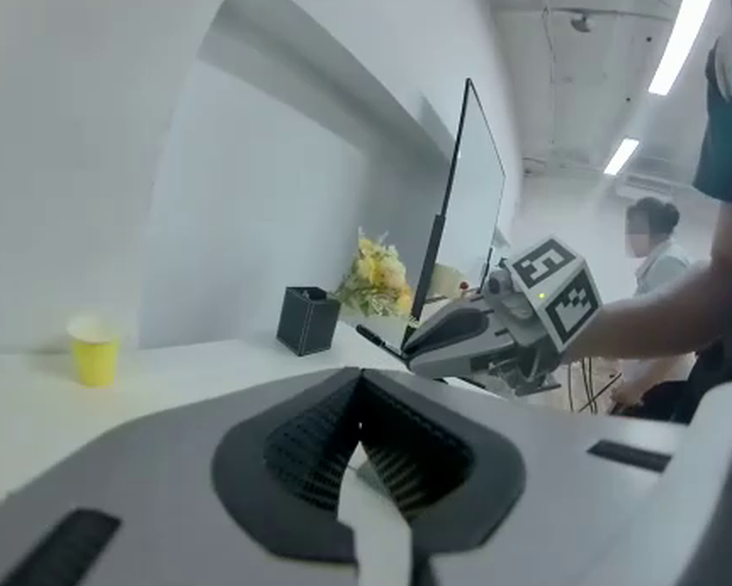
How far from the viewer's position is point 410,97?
0.720m

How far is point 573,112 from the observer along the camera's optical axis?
90.85 inches

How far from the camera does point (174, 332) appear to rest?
549 mm

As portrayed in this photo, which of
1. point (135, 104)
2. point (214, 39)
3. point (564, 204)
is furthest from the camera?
point (564, 204)

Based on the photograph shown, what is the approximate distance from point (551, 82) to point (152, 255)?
355.5 centimetres

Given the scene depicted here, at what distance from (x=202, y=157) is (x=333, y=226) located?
487mm

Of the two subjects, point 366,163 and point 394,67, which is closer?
point 394,67

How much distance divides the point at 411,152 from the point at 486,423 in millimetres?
1258

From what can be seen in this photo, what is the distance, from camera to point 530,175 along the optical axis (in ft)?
13.792

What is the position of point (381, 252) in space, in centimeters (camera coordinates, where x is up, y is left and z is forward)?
(8.6, -3.3, 53.7)

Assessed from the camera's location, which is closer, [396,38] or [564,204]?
[396,38]

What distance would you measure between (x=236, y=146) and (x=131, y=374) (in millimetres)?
518

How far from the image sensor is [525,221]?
4348mm

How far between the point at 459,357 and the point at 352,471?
0.185 m

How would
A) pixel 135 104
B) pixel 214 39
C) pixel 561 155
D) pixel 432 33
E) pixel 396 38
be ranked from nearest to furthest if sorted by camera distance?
pixel 135 104, pixel 214 39, pixel 396 38, pixel 432 33, pixel 561 155

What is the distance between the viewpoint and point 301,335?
0.497m

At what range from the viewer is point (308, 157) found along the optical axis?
26.66 inches

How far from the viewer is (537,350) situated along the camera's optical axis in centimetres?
21.9

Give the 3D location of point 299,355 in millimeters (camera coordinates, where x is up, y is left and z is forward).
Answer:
(-127, 131, 506)

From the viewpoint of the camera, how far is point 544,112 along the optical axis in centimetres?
240.8

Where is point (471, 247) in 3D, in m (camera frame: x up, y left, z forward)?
(0.236, -0.570, 1.313)

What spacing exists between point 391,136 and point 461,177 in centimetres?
33.7

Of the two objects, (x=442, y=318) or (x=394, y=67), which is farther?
(x=394, y=67)
